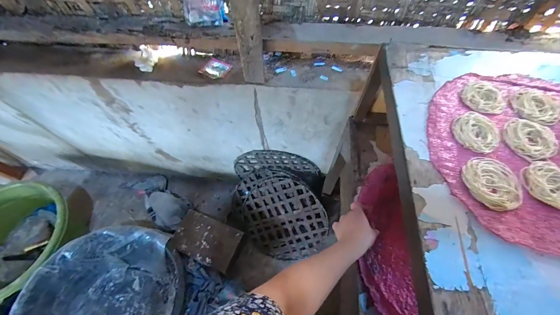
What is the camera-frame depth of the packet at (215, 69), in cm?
79.9
